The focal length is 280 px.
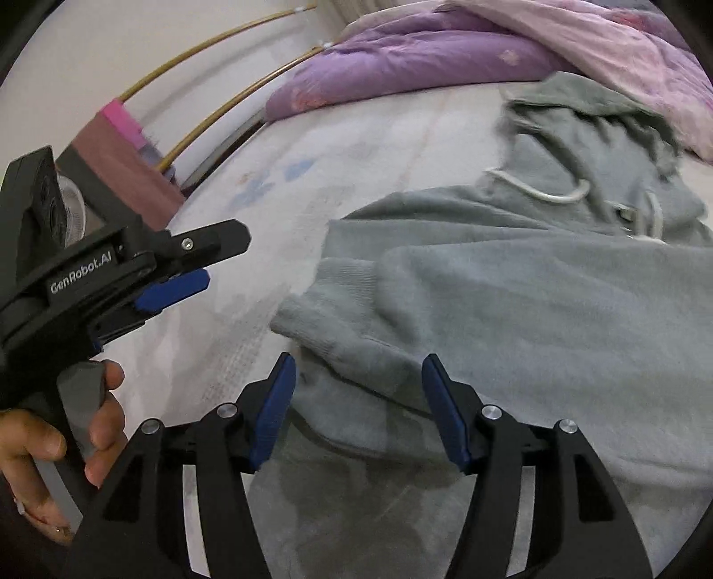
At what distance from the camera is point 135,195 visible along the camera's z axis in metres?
0.896

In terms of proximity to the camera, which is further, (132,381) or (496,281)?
(132,381)

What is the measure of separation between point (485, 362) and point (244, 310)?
240mm

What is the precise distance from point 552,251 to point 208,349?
1.133 ft

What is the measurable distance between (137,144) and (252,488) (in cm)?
144.8

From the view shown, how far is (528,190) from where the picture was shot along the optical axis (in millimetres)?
193

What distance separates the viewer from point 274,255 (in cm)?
31.9

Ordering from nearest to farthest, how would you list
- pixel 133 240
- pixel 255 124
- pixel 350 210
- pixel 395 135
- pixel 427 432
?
1. pixel 133 240
2. pixel 427 432
3. pixel 350 210
4. pixel 395 135
5. pixel 255 124

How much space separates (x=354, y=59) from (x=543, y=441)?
2.569 ft

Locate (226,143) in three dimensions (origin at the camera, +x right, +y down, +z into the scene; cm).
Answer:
(-77.4, -93.0, 140.5)

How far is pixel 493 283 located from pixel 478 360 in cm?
5.6

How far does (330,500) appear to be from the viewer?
0.478 ft

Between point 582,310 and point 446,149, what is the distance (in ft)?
0.820

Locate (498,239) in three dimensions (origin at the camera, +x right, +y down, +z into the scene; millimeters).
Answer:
(113, -44, 196)

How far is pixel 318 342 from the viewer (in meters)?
0.179

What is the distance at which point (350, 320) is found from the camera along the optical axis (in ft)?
0.646

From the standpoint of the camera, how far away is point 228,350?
0.267 metres

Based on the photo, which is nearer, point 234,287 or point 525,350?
point 525,350

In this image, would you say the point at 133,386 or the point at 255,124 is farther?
the point at 255,124

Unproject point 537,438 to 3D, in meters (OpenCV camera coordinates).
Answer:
(0.059, 0.045, 0.067)

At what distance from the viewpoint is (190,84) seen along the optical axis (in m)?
1.245

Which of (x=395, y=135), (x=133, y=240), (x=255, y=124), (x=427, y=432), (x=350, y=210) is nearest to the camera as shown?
(x=133, y=240)

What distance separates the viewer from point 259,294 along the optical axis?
0.291 m
